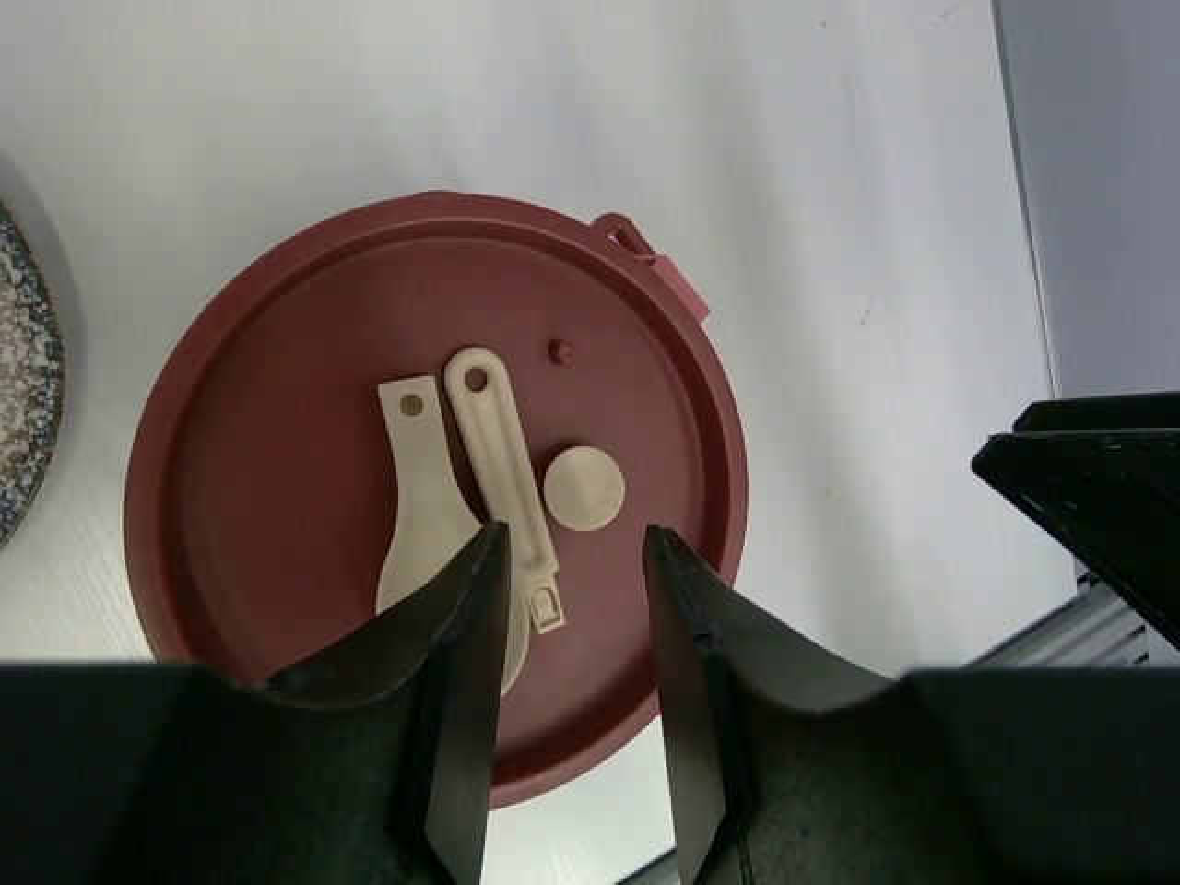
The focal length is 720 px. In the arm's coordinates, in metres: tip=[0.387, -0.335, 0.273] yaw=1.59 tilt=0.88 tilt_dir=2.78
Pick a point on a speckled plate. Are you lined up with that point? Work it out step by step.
Speckled plate: at (30, 340)
Going straight down, the gripper lands at: (537, 521)
Offset right in the picture ≈ -0.153 m
Offset up in the picture ≈ 0.053 m
Picture right, in the arm's axes = (cos(yaw), sin(yaw)) = (cos(1.59), sin(1.59)) = (-0.019, 1.000)
Picture up, in the arm's axes = (-sin(yaw), cos(yaw)) = (-1.000, -0.019)
Move = offset right × picture right + offset up × picture up = -0.153 × (-0.019, 1.000) + 0.053 × (-1.000, -0.019) = (-0.050, -0.154) m
Target = tip + move = (0.387, -0.335) + (-0.050, -0.154) = (0.337, -0.489) m
Distance to move = √((-0.050)² + (-0.154)²) = 0.162 m
Lined up (within 0.02 m)? 0.162 ≥ 0.02, so no
